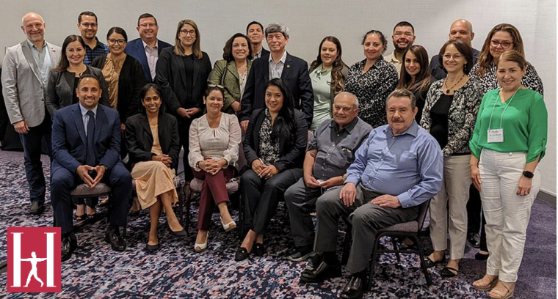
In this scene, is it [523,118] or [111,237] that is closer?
[523,118]

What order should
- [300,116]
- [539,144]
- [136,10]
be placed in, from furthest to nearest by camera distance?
1. [136,10]
2. [300,116]
3. [539,144]

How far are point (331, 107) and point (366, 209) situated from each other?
4.40 ft

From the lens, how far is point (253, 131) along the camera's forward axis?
3566mm

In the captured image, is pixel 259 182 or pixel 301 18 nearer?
pixel 259 182

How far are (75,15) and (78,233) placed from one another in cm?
354

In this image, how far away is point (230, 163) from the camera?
354 centimetres

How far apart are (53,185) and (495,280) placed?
2997mm

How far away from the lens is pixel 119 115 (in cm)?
372

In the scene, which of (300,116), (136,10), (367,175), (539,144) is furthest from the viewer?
(136,10)

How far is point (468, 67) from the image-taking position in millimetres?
2984

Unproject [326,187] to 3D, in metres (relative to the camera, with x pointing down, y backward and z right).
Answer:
(0.26, -3.10, 0.33)

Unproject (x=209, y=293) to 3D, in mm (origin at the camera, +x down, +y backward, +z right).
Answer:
(854, -2660, -411)

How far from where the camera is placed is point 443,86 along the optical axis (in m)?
2.95

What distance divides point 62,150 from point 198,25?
2816mm

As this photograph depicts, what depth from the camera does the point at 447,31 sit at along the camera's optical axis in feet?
16.8

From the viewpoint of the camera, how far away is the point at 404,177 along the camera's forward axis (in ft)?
9.00

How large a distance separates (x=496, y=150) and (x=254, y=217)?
1657 millimetres

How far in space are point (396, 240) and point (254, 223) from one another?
1129 millimetres

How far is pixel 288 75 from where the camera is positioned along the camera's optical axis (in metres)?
3.77

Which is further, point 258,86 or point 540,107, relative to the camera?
point 258,86

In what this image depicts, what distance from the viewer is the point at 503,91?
2.60 metres

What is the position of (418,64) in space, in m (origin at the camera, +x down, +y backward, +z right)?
(-0.61, -3.25, 1.01)
